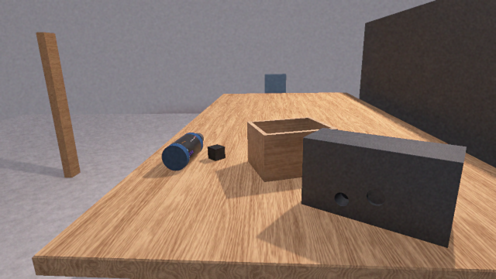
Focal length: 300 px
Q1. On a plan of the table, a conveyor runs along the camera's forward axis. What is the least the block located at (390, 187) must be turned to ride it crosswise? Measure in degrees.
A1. 37 degrees.

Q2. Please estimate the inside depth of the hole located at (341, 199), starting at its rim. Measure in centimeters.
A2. 2.7 cm.

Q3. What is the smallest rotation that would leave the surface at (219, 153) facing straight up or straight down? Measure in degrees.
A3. 89 degrees.

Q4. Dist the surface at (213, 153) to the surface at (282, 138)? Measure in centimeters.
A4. 20.1 cm.

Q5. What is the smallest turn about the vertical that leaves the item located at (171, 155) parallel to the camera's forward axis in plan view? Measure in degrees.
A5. 10 degrees.

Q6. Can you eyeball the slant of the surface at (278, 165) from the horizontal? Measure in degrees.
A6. 90 degrees.

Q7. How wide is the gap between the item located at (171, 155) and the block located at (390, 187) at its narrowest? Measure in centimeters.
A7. 26.4 cm.

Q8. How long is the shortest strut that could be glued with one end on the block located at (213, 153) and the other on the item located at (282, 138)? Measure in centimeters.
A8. 5.8 cm.

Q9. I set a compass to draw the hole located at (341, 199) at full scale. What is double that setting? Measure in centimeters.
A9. 2.2 cm.

